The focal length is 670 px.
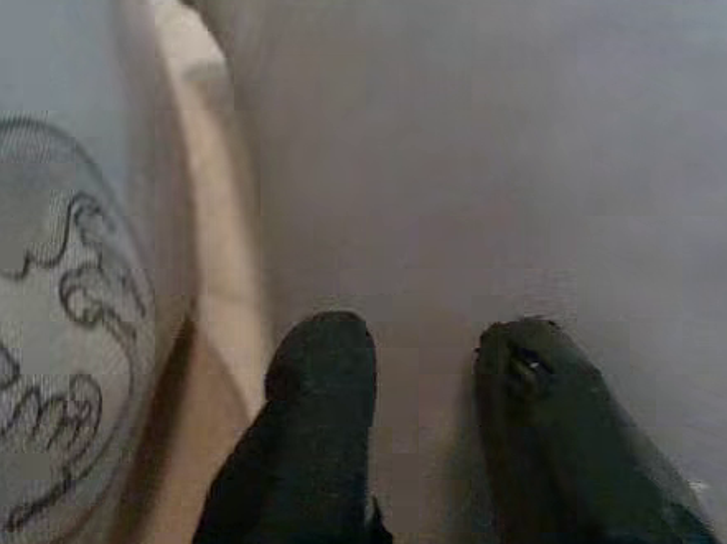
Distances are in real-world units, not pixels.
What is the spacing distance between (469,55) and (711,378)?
0.095 meters

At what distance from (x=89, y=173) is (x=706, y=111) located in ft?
0.400

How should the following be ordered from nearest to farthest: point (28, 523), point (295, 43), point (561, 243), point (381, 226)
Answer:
point (28, 523), point (561, 243), point (381, 226), point (295, 43)

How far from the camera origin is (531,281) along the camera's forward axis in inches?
4.72

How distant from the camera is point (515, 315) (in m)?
0.117

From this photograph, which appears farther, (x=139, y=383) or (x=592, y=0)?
(x=592, y=0)

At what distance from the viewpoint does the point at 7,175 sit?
11.2 centimetres

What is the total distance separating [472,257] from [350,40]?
9.3 centimetres

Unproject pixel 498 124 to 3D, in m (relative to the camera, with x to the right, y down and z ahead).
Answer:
(0.029, -0.031, 0.145)

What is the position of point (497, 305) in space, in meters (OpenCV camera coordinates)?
(0.024, 0.006, 0.119)

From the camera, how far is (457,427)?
104 millimetres

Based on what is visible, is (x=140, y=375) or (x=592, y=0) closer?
(x=140, y=375)

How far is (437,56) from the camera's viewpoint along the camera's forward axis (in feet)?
0.547

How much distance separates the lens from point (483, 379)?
0.297ft

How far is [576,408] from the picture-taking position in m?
0.071

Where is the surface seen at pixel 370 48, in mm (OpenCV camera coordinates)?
(2, -60, 185)

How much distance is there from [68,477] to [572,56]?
0.424 ft

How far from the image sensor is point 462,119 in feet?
0.494

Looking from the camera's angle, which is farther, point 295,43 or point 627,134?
point 295,43

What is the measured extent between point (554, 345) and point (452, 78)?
0.092m

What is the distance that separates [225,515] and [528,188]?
3.60 inches

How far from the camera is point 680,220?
0.389ft

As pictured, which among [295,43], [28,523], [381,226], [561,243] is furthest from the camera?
[295,43]
